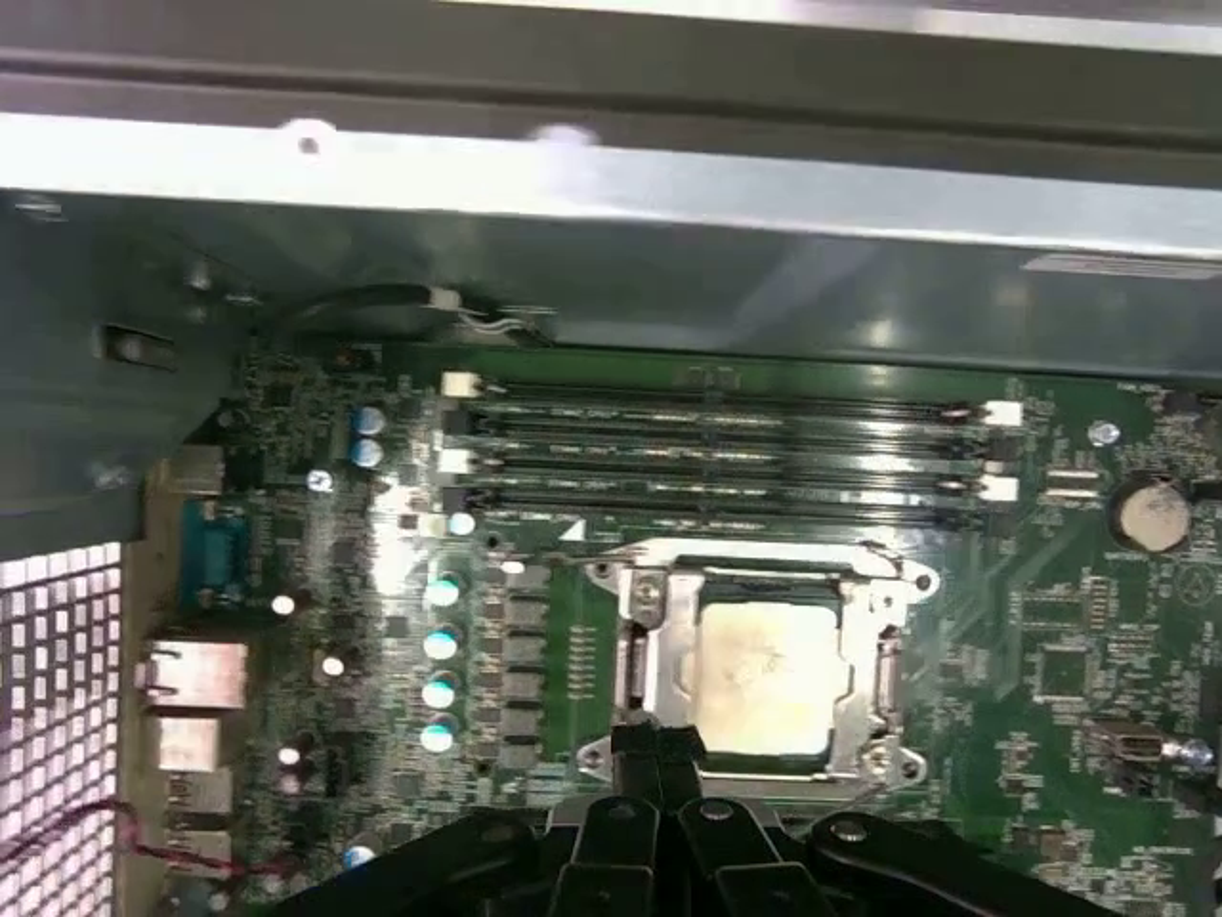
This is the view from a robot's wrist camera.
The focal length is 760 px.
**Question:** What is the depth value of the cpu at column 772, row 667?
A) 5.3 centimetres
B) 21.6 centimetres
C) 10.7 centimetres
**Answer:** B

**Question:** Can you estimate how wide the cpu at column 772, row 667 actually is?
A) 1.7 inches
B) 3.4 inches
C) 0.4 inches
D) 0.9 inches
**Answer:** A

